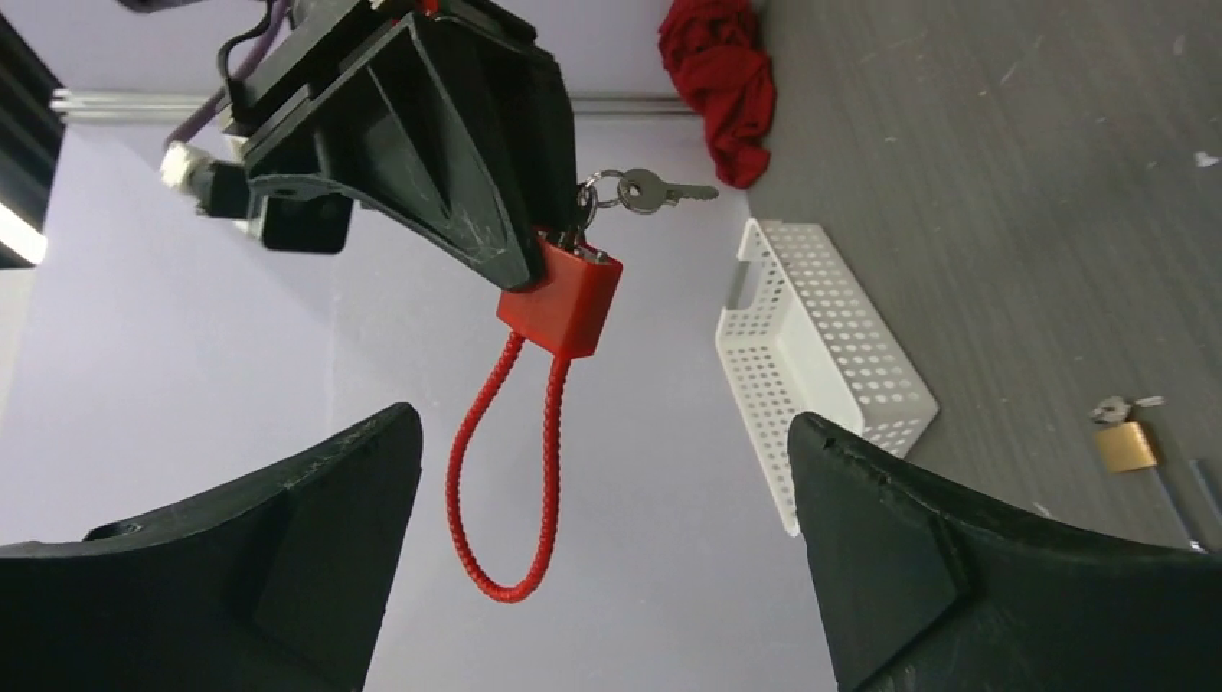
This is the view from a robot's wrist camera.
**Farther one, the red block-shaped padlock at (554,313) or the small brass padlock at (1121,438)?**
The small brass padlock is more distant.

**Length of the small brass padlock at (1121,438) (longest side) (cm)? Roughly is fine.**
close to 4 cm

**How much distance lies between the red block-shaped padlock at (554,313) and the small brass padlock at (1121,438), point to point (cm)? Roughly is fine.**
Close to 37 cm.

